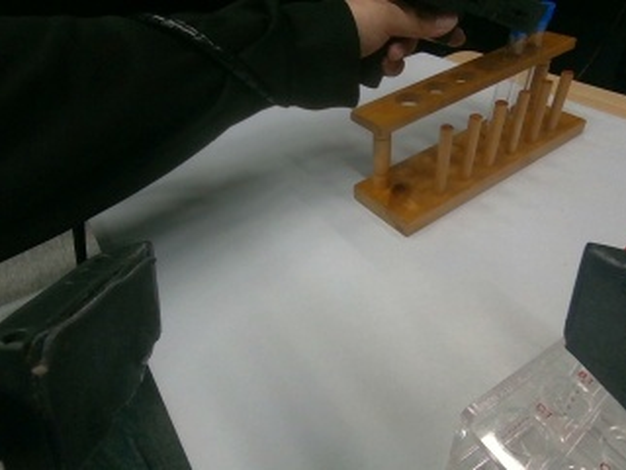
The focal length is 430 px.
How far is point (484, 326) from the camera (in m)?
0.268
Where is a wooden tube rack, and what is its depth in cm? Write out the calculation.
Location: (411, 190)
Endpoints: (445, 70), (492, 184)
Size in the image = √((492 - 445)² + (184 - 70)²) = 123 px
Actual size ≈ 10.3 cm
Distance = focal length × actual size / size in the image = 430 × 10.3 / 123 = 36.0 cm
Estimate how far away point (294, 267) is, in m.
0.322
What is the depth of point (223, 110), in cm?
29.5
